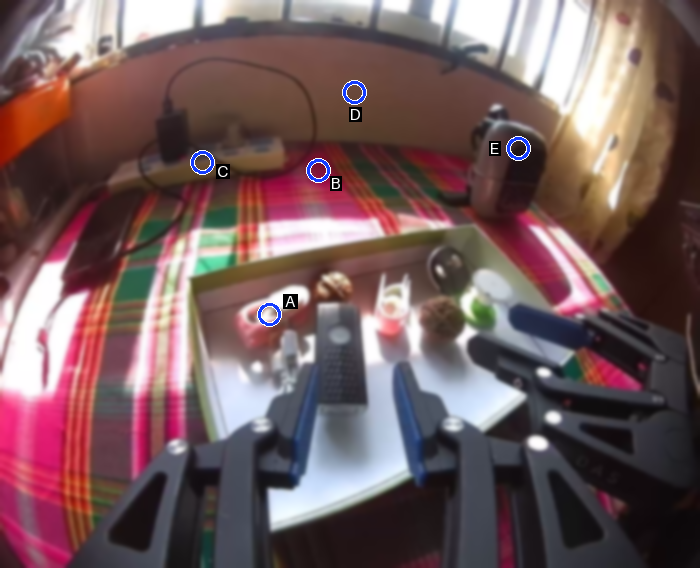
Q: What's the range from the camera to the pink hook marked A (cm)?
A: about 16.6 centimetres
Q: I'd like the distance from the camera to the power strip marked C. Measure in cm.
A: about 30.7 centimetres
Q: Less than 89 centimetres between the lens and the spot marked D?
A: yep
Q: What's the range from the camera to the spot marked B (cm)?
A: about 36.5 centimetres
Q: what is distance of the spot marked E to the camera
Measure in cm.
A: about 26.2 centimetres
